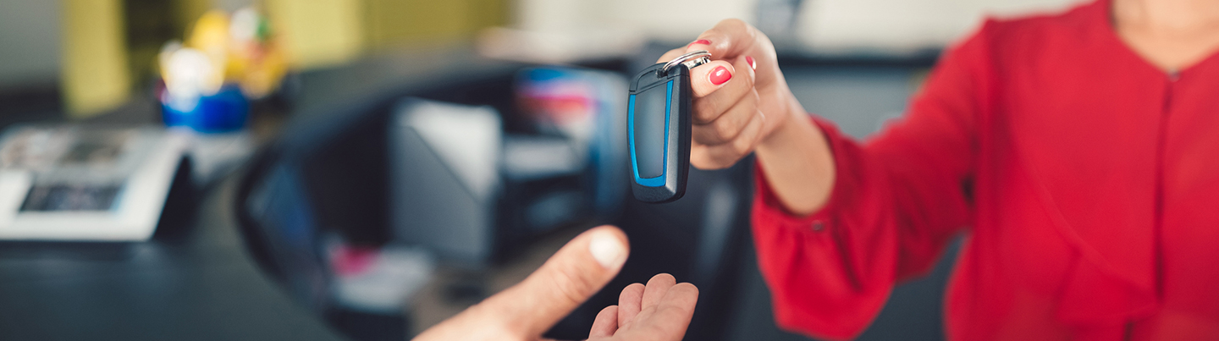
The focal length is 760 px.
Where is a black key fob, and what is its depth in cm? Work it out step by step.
Pixel: (661, 128)
Endpoints: (653, 202), (670, 61)
Apparent span = sqrt((670 - 653)^2 + (202 - 61)^2) = 142 px
Physical span: about 8.3 cm
Depth = focal length * physical span / apparent span = 760 * 8.3 / 142 = 44.4 cm
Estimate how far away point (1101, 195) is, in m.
0.645
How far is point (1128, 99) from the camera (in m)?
0.642
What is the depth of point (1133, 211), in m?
0.625
